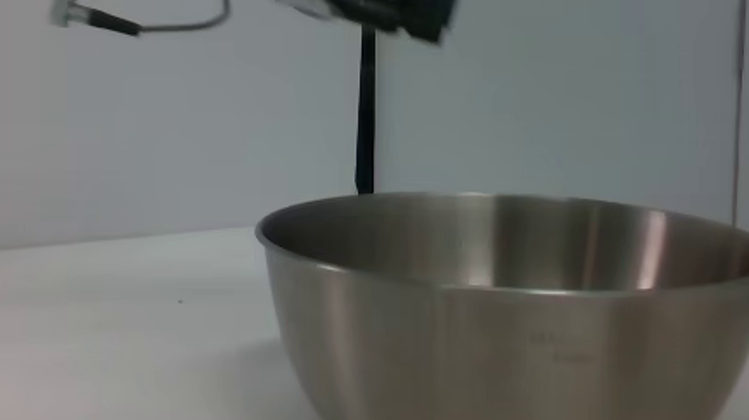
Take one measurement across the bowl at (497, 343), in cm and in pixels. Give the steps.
True span ≈ 18.8 cm
Edge pixels: (283, 334), (746, 355)
Span in the image = √((746 - 283)² + (355 - 334)²) = 463 px
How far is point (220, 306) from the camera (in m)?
0.702
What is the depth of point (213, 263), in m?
0.830
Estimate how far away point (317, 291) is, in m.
0.414
